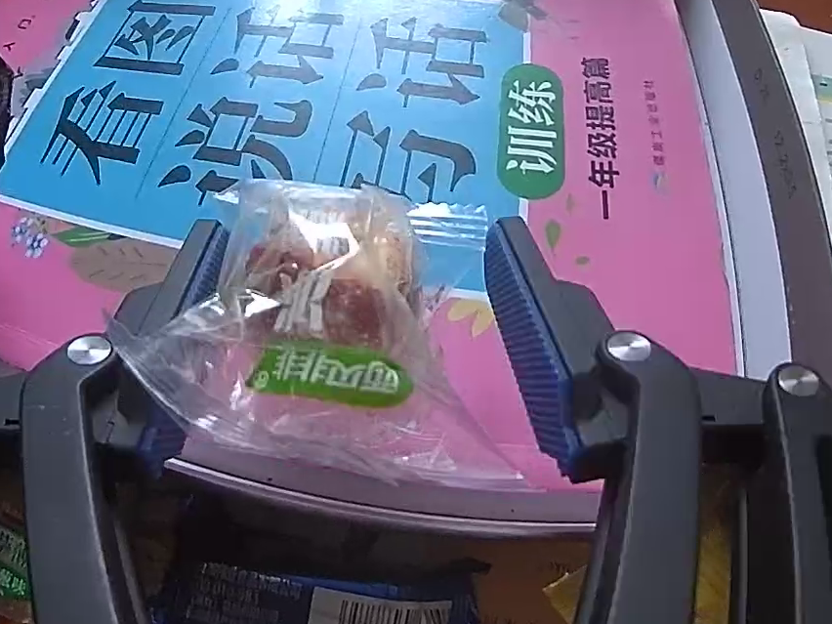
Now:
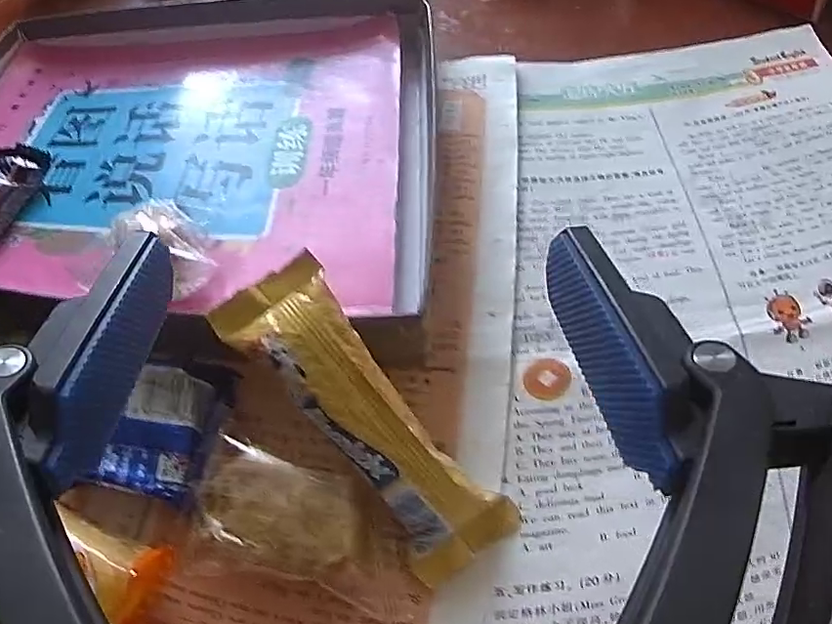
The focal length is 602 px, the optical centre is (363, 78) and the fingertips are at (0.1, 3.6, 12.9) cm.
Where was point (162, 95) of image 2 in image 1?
out of view
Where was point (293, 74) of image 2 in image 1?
out of view
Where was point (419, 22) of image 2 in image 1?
out of view
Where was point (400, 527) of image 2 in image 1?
out of view
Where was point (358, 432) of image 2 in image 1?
out of view
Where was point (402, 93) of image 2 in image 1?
[691, 48]
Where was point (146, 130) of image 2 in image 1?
[271, 56]
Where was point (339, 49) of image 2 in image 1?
out of view
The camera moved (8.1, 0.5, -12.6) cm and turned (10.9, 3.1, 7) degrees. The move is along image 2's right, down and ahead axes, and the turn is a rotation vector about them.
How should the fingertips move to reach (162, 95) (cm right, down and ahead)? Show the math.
In image 1: out of view, so can't triangulate
Depth ≈ 34.9 cm
Right of the camera ≈ -12.1 cm
Down from the camera ≈ 1.0 cm
From the fingertips = (right, down, depth) - fingertips = (-12.1, 1.0, 34.9) - (0.1, 3.6, 12.9) = (-12.2, -2.6, 22.0) cm
If I closed now, would that point be between the fingertips? no
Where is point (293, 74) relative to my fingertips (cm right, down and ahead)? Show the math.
In image 1: out of view, so can't triangulate
Depth ≈ 35.0 cm
Right of the camera = (x - centre x) * depth / focal length = (293 - 363) * 35.0 / 602 = -4.1 cm
Down from the camera = (y - centre y) * depth / focal length = (74 - 78) * 35.0 / 602 = -0.2 cm
From the fingertips = (right, down, depth) - fingertips = (-4.1, -0.2, 35.0) - (0.1, 3.6, 12.9) = (-4.2, -3.8, 22.1) cm
If I closed now, would that point be between the fingertips? no
